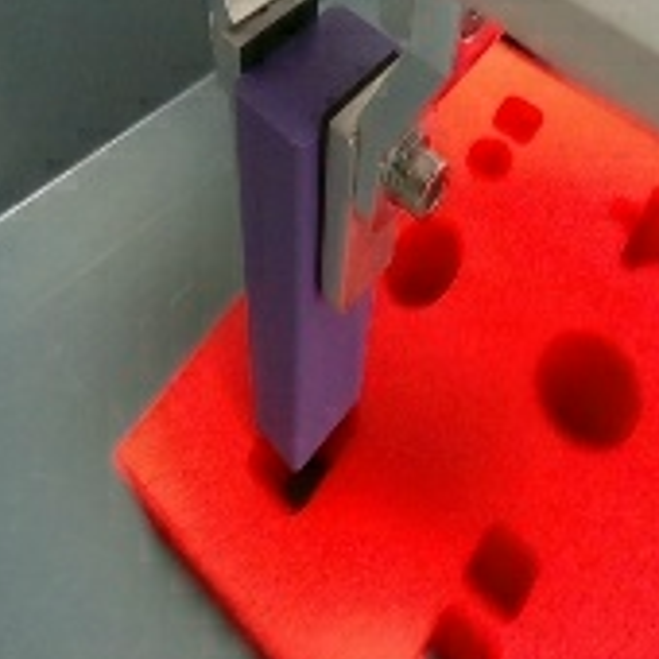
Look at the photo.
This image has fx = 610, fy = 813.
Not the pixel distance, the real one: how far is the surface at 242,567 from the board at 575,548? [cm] 10.5 cm.
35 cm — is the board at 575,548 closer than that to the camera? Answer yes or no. Yes.
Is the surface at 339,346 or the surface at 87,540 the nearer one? The surface at 339,346.
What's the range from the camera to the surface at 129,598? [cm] 23.1 cm.
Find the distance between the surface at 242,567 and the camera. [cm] 18.8 cm.
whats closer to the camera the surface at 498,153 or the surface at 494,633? The surface at 494,633.
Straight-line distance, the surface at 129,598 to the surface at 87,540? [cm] 2.7 cm.
